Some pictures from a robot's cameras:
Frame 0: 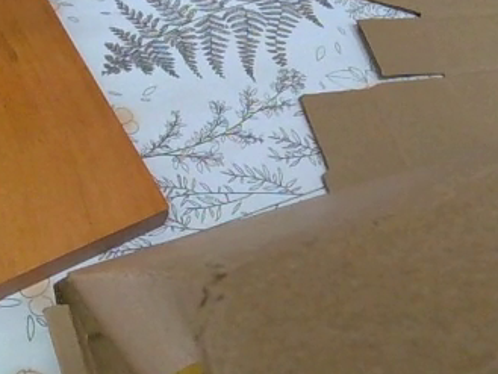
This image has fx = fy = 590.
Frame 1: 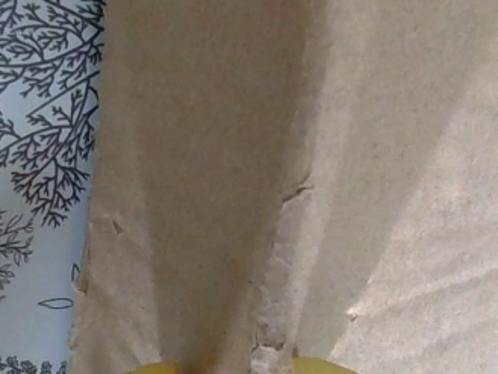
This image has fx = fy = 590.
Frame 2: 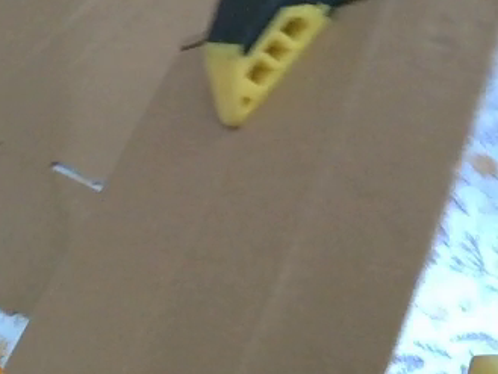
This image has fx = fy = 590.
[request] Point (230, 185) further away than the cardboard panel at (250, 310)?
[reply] Yes.
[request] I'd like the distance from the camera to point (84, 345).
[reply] 0.237 metres.
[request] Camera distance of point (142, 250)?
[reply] 0.248 metres.
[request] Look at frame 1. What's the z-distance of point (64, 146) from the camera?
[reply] 0.111 metres.
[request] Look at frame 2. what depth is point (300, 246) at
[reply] 0.194 metres.
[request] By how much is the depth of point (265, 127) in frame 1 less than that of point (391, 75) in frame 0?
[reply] 0.273 metres.
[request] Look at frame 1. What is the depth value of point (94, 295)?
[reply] 0.116 metres.
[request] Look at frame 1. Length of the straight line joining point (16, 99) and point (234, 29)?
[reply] 0.042 metres.
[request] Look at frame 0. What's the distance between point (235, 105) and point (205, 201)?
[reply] 0.062 metres.
